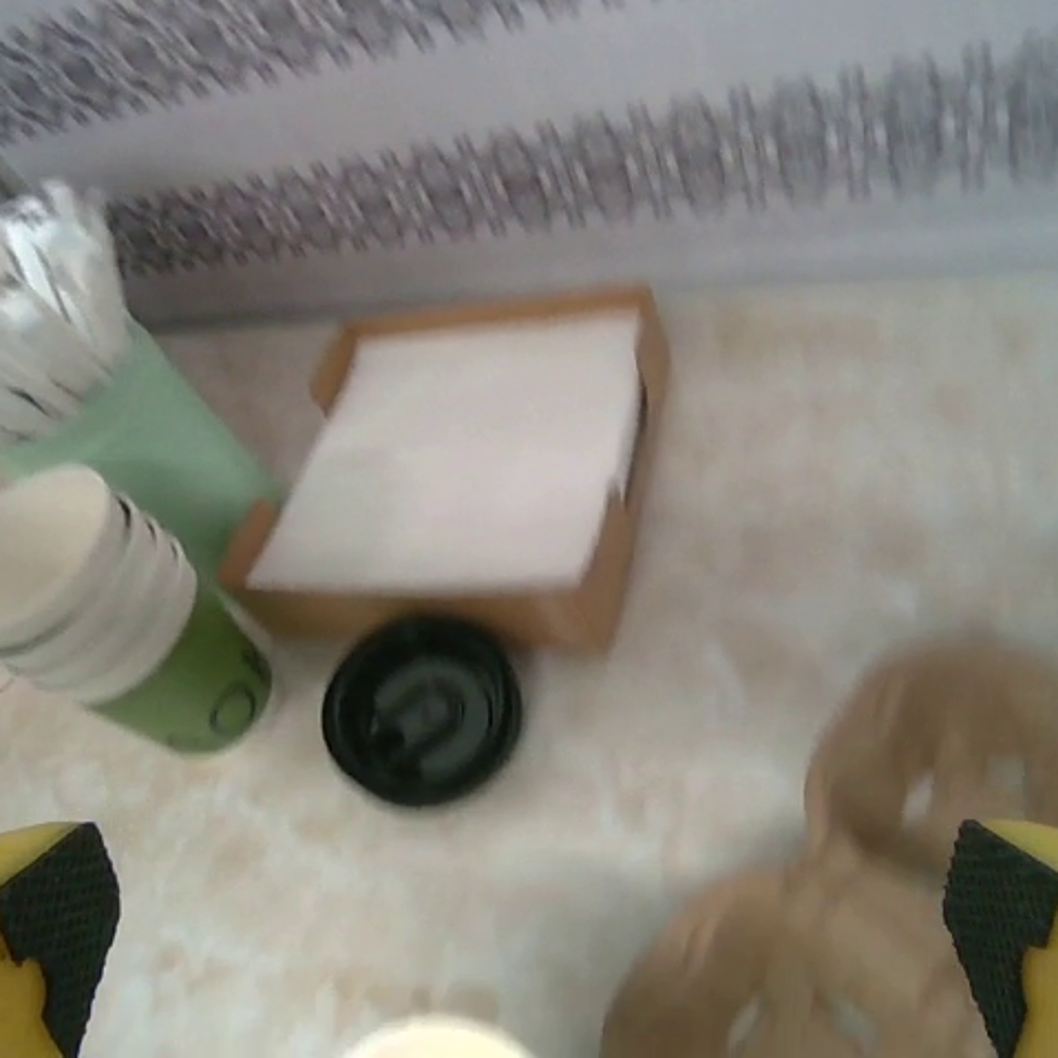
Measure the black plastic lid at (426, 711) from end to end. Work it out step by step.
True size ≈ 9.1 cm
Endpoints: (323, 711), (520, 711)
Apparent size = 520 − 323 = 197 px
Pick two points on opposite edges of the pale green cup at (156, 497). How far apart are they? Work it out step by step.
True size ≈ 10.9 cm
Endpoints: (81, 410), (215, 565)
Apparent size = √((215 − 81)² + (565 − 410)²) = 205 px
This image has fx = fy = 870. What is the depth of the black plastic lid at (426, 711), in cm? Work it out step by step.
Distance from the camera = focal length × true size / apparent size = 870 × 9.1 / 197 = 40.2 cm
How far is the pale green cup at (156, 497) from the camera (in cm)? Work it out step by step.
Distance from the camera = focal length × true size / apparent size = 870 × 10.9 / 205 = 46.3 cm
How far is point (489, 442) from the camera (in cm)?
47.8
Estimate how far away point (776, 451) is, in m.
0.457
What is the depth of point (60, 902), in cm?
8.4
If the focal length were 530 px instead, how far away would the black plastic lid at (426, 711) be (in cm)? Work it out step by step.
Distance from the camera = focal length × true size / apparent size = 530 × 9.1 / 197 = 24.5 cm
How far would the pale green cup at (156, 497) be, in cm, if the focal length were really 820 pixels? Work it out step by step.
Distance from the camera = focal length × true size / apparent size = 820 × 10.9 / 205 = 43.6 cm
